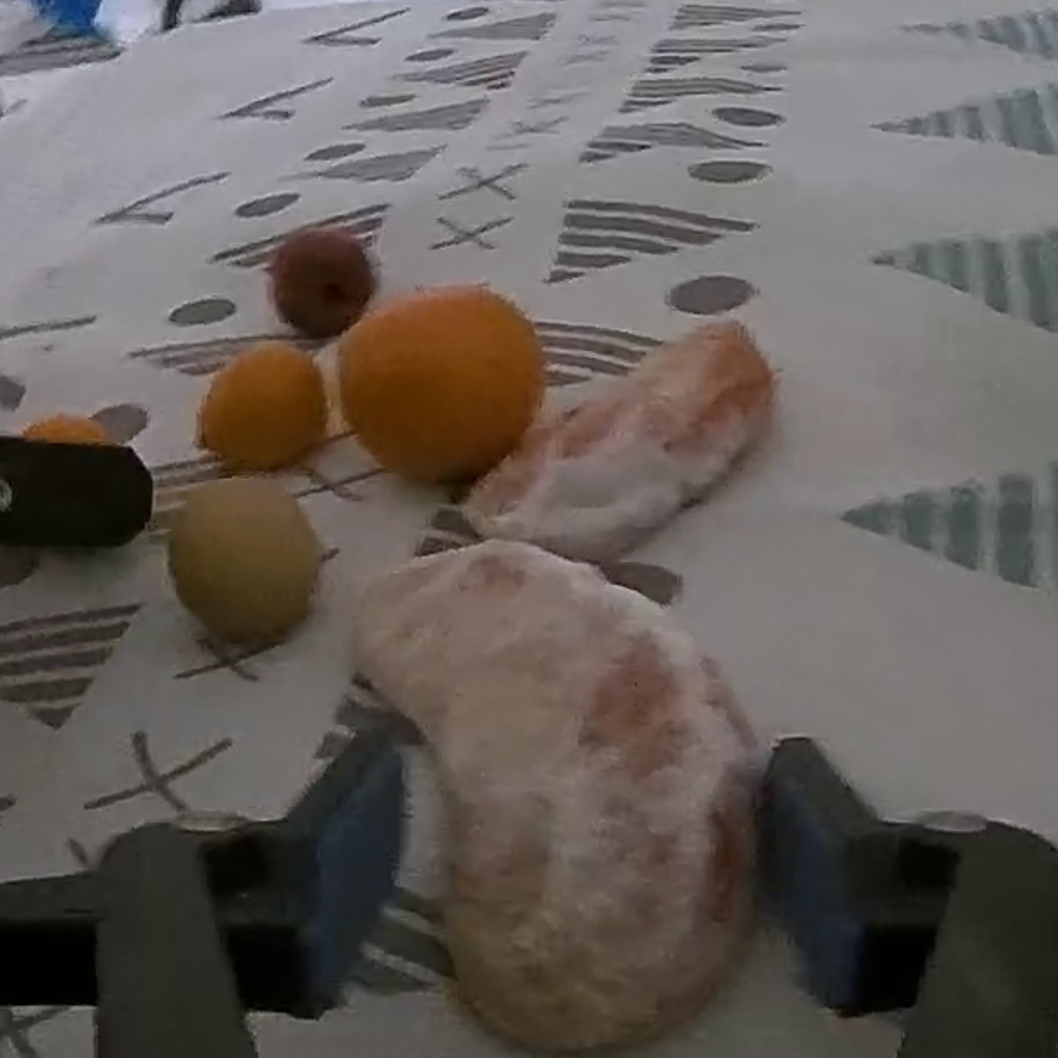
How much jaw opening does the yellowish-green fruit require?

I'd say 1.0 inches.

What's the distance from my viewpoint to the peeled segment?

It's about 5.1 inches away.

